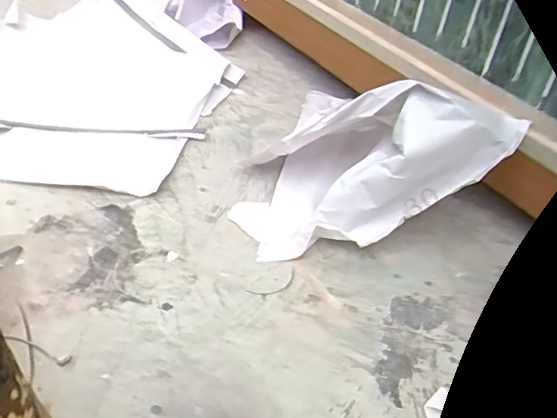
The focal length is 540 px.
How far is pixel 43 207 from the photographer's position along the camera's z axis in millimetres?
734

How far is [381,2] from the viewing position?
2.613 feet

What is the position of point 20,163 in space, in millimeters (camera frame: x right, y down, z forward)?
(-468, -83, 984)

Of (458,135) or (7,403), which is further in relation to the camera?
(458,135)

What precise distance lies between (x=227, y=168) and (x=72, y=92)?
53.5cm

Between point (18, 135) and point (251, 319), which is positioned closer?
point (251, 319)

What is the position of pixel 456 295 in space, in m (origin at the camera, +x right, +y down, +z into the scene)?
(0.221, 0.108, 0.673)

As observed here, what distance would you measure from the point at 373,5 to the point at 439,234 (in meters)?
0.35

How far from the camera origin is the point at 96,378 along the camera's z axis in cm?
55.0

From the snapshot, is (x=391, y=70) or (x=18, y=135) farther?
(x=18, y=135)

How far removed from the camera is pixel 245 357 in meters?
0.58

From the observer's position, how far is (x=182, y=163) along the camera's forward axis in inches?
32.36

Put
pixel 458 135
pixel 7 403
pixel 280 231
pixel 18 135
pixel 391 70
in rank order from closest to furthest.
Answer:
1. pixel 7 403
2. pixel 458 135
3. pixel 280 231
4. pixel 391 70
5. pixel 18 135

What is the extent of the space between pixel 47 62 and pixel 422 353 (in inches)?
39.02

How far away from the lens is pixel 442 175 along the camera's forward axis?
66.4cm

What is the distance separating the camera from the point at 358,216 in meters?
0.70

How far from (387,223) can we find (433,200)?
0.06 meters

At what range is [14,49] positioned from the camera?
112.6cm

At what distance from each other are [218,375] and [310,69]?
622mm

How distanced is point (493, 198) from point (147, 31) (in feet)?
2.55

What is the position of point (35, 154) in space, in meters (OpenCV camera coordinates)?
(-0.436, -0.097, 0.970)

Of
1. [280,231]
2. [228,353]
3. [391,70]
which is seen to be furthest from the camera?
[391,70]

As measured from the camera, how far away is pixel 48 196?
744 mm
